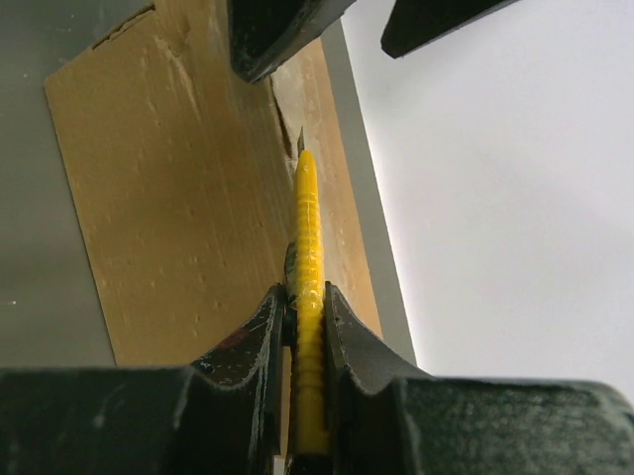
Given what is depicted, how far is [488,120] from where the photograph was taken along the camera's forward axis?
652mm

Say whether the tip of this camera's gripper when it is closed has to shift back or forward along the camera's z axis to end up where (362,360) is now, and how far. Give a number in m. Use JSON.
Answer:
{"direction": "back", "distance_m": 0.063}

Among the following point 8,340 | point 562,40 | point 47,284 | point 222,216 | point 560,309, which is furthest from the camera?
point 560,309

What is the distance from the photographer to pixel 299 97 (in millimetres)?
194

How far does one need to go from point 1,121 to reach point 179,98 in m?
0.135

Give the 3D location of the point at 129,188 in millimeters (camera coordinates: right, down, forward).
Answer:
(-117, -32, 240)

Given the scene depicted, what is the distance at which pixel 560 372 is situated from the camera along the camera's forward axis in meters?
0.685

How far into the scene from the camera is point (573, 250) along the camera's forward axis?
24.94 inches

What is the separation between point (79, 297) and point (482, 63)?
664 mm

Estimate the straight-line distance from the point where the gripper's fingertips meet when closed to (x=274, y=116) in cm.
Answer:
8.3

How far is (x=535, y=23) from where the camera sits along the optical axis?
23.23 inches

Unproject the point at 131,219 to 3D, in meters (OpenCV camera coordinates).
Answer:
(-0.118, -0.014, 0.245)

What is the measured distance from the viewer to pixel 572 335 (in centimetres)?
66.3

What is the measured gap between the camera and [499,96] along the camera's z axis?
0.636 meters

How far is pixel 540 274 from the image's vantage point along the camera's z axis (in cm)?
66.6

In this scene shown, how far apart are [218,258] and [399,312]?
0.587 metres

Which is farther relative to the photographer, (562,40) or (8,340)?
(562,40)

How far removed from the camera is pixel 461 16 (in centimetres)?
17.0

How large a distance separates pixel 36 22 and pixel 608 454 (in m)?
0.366

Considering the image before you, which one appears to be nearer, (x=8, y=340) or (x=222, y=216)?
(x=222, y=216)

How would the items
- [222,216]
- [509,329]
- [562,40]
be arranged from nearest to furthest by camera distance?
[222,216] < [562,40] < [509,329]

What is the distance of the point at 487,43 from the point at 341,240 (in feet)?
1.945

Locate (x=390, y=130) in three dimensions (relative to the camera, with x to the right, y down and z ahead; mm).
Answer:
(141, -211, 738)

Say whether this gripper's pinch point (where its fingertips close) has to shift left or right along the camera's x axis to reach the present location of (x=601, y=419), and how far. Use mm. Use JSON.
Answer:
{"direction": "right", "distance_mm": 28}

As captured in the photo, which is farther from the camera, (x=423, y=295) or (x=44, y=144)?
(x=423, y=295)

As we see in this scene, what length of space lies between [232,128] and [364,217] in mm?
497

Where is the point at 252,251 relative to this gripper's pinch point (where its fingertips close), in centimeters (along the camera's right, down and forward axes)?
(-2.9, -1.5, 4.6)
